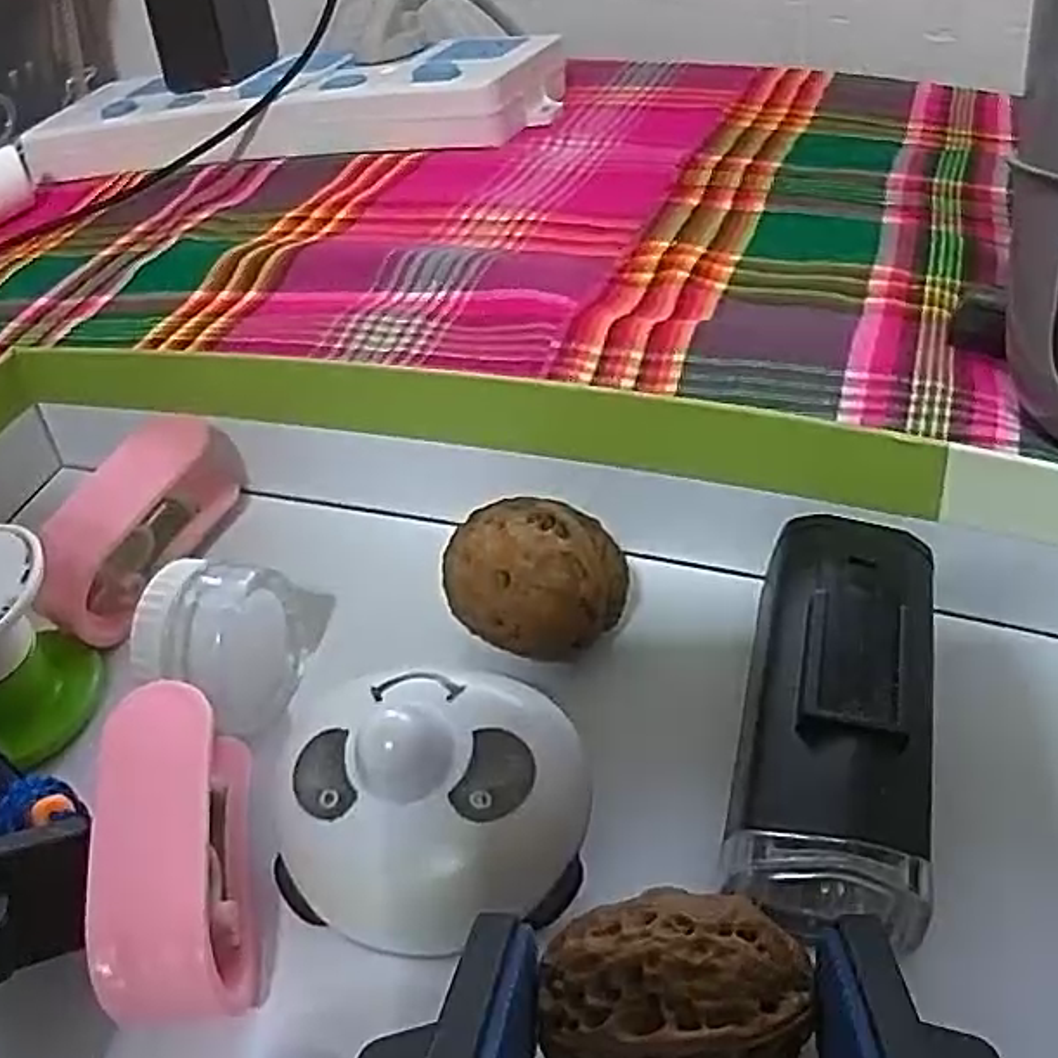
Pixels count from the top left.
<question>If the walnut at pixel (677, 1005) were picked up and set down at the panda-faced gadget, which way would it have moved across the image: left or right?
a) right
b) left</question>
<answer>b) left</answer>
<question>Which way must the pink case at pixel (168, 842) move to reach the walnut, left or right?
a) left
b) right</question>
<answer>b) right</answer>
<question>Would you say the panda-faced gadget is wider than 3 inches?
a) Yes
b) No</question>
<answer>b) No</answer>
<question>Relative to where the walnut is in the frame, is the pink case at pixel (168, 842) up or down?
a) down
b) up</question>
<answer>b) up</answer>
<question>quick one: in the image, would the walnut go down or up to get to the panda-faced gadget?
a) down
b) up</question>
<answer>b) up</answer>
